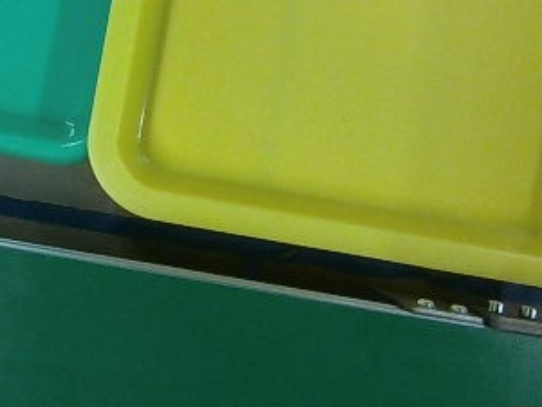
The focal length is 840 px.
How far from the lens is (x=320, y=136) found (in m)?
0.425

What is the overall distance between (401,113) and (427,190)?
0.041 metres

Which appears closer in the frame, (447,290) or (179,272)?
(179,272)

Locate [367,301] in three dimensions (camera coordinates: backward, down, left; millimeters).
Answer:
(-368, 41, -40)

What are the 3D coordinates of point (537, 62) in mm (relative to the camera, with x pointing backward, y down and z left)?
(-438, -72, -134)

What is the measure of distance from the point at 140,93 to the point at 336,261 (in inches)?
5.03

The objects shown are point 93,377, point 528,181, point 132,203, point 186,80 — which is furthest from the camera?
point 528,181

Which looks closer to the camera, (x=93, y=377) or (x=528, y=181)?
(x=93, y=377)

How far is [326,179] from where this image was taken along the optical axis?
42.6 cm

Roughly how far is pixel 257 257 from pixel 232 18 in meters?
0.120

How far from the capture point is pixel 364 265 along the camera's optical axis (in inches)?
16.85

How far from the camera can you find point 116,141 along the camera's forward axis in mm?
384

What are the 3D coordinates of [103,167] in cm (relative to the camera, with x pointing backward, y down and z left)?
(-38.3, -1.6, 7.7)

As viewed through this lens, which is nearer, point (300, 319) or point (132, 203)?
point (300, 319)

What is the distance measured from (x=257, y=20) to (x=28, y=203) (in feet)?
0.480

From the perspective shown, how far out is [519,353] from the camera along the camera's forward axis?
1.226ft

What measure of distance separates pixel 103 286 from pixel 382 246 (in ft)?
0.440

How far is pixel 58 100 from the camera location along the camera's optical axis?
1.330ft

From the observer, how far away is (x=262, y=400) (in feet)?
1.179

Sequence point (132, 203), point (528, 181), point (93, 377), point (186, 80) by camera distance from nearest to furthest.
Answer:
1. point (93, 377)
2. point (132, 203)
3. point (186, 80)
4. point (528, 181)

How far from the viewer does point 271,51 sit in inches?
16.49

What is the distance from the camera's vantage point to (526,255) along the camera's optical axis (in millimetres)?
414

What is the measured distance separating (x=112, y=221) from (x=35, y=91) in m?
0.075
